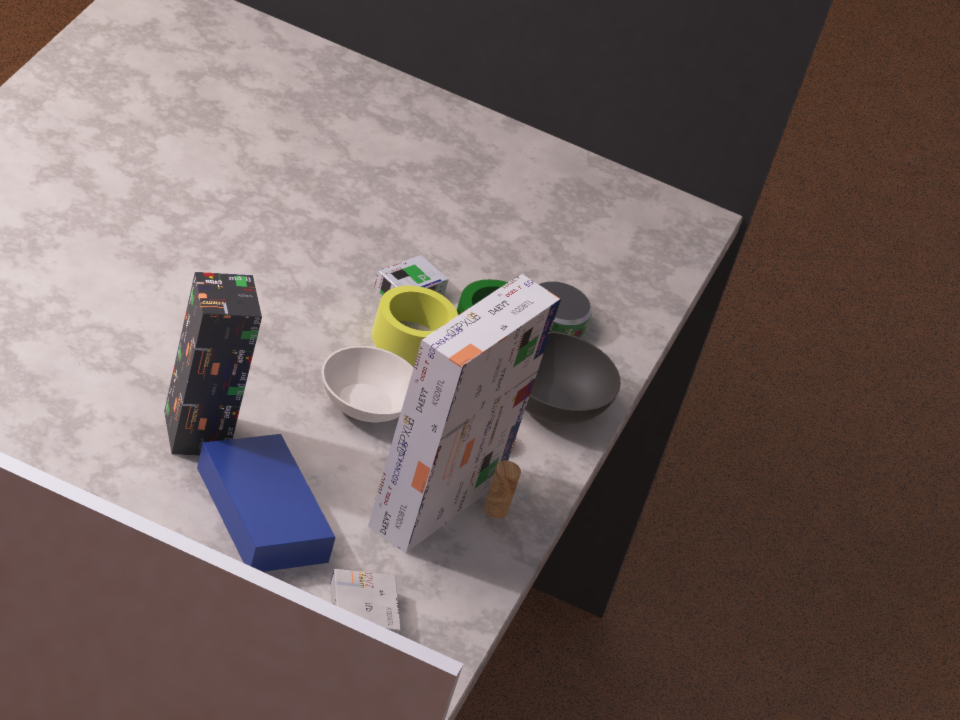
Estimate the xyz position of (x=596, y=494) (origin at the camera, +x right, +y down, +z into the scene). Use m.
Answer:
(0.176, 0.204, 4.219)

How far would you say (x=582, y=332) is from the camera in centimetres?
355.5

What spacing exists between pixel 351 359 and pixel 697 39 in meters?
0.72

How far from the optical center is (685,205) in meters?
3.85

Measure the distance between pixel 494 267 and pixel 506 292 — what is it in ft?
1.69

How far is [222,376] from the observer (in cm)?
314.7

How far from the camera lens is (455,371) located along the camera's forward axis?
9.880 ft

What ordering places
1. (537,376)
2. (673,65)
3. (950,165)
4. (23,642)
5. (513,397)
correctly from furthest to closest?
(950,165) → (673,65) → (537,376) → (513,397) → (23,642)

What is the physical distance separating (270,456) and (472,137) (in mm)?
820

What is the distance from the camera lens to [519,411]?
3228mm

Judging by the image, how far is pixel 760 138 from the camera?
378.6 cm

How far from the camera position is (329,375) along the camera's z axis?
335.1 centimetres

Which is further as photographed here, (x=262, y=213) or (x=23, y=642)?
(x=262, y=213)

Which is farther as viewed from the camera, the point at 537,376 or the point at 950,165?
the point at 950,165

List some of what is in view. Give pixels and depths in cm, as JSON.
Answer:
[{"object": "box", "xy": [265, 503], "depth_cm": 312.4}]

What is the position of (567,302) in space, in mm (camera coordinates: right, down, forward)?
(112, -73, 3555)

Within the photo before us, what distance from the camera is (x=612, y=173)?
12.688 ft

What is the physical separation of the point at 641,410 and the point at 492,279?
0.64 m
